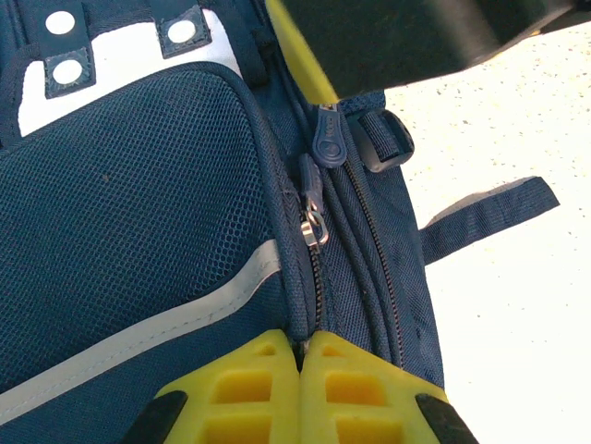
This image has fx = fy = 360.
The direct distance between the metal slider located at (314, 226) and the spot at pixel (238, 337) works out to 4.1 cm.
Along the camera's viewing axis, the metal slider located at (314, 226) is 10.9 cm out.
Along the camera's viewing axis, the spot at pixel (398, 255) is 15.4 cm out.
